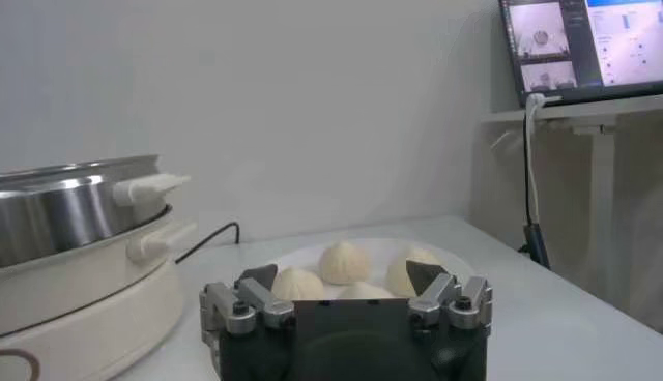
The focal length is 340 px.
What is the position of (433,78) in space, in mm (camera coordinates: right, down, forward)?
(218, -259, 743)

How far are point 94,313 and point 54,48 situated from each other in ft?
1.956

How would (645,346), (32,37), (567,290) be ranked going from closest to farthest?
1. (645,346)
2. (567,290)
3. (32,37)

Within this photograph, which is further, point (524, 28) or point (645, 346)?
point (524, 28)

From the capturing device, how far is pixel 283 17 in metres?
0.689

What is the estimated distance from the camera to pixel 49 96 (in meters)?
0.661

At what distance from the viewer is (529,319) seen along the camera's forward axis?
373 millimetres

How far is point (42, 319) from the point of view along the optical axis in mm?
299

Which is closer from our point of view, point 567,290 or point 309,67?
point 567,290

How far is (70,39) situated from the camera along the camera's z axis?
0.648 m

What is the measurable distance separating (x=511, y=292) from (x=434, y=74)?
498mm

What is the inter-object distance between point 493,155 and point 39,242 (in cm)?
80.3

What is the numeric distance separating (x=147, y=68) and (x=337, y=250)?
1.734ft

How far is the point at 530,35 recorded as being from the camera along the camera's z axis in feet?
2.240

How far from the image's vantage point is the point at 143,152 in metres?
0.705

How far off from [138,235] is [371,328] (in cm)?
31.3

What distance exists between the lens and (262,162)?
2.414ft

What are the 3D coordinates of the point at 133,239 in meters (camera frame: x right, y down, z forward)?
(-0.210, 0.045, 0.355)

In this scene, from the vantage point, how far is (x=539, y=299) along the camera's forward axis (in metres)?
0.407

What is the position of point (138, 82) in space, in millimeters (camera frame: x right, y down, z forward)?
(-392, -229, 678)

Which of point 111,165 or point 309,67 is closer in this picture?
point 111,165

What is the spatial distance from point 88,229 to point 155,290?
10.7 centimetres

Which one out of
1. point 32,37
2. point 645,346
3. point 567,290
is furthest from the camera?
point 32,37
